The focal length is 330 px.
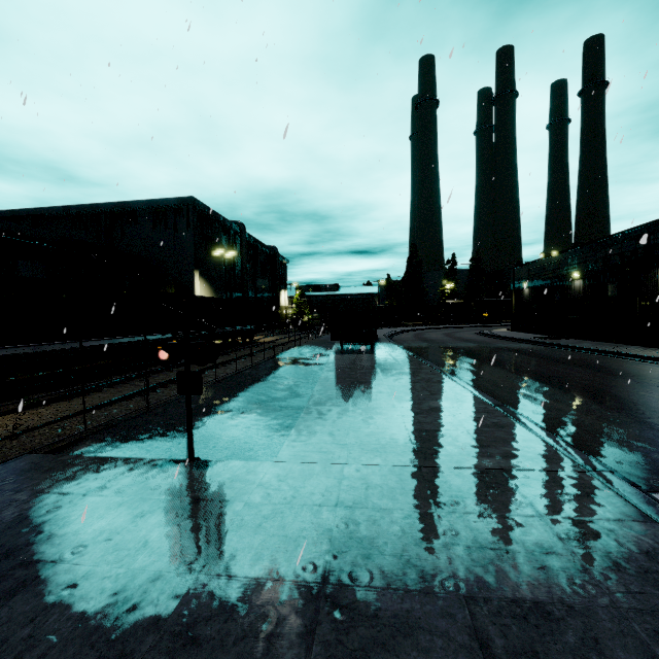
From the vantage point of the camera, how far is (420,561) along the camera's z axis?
10.9 feet

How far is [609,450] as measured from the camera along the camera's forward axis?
6.45 m

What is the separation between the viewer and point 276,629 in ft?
8.68

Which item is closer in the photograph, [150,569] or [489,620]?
[489,620]

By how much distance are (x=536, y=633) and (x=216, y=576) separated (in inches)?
110

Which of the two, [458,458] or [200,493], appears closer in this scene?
[200,493]

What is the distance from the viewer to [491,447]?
6.08m

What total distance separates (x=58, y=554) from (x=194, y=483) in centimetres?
171

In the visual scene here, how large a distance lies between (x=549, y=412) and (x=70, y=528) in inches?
408

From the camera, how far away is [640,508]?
410cm

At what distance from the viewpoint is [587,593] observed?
2.91 meters

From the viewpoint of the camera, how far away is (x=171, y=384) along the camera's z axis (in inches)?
492

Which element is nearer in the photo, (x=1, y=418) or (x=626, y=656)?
(x=626, y=656)

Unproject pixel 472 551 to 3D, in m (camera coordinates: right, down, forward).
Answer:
(1.50, 2.33, 3.46)

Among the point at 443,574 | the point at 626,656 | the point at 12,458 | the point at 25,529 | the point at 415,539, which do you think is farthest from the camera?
the point at 12,458

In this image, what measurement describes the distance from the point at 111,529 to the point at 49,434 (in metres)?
4.81

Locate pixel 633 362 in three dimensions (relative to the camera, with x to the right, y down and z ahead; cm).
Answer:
(1545, 170, 1673)

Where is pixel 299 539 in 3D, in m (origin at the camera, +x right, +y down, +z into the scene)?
(-0.34, 2.36, 3.72)

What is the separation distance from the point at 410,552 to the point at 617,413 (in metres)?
8.57

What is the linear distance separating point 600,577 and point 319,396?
7.64 m

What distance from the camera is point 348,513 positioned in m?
4.18

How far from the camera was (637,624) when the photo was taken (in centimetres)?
262

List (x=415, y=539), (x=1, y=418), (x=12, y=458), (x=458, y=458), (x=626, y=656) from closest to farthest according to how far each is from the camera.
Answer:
(x=626, y=656) → (x=415, y=539) → (x=458, y=458) → (x=12, y=458) → (x=1, y=418)
